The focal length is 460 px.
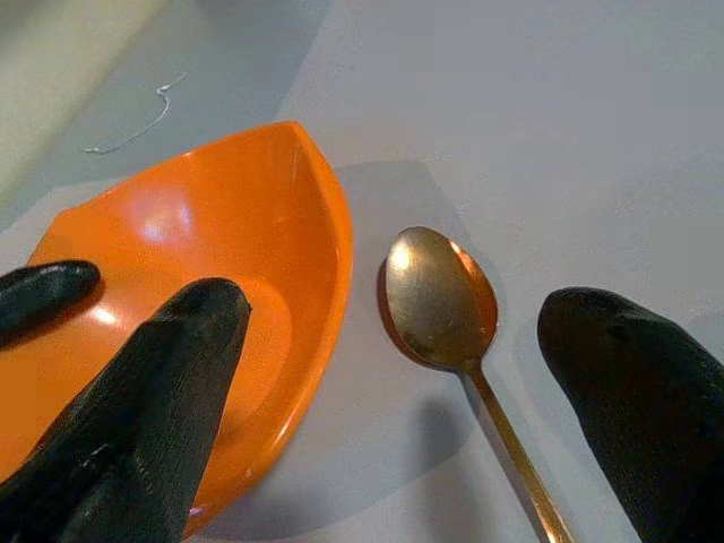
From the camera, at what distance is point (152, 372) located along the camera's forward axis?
6.5 cm

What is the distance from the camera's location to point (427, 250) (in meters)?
0.19

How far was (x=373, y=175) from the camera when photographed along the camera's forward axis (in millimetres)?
240

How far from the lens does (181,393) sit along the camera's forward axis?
0.07 m

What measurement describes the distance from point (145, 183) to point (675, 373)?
244mm

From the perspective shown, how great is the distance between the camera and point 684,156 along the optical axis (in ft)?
0.56

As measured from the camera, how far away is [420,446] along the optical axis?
0.15 metres

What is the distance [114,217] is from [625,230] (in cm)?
24.0

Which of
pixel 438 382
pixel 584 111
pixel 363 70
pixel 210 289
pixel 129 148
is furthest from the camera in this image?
pixel 129 148

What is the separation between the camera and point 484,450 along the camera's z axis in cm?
14.4

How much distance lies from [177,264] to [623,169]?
0.697ft

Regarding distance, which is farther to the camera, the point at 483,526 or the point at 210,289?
the point at 483,526

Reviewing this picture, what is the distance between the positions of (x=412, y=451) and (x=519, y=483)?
3.5 centimetres

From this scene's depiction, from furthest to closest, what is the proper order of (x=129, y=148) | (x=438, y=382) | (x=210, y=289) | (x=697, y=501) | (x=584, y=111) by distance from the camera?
(x=129, y=148)
(x=584, y=111)
(x=438, y=382)
(x=210, y=289)
(x=697, y=501)

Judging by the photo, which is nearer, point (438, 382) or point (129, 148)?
point (438, 382)

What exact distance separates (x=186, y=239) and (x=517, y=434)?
18.4 centimetres

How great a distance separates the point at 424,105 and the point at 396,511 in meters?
0.20

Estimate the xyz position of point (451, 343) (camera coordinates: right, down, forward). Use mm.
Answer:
(32, 28, 167)

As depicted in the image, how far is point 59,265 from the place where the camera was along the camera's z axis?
22.2 centimetres

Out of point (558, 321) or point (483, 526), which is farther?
point (483, 526)

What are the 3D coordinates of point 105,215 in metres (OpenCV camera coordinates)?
(-0.137, -0.026, 0.243)

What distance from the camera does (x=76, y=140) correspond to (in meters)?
0.48

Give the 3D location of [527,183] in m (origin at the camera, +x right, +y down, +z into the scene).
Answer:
(0.070, -0.034, 0.194)
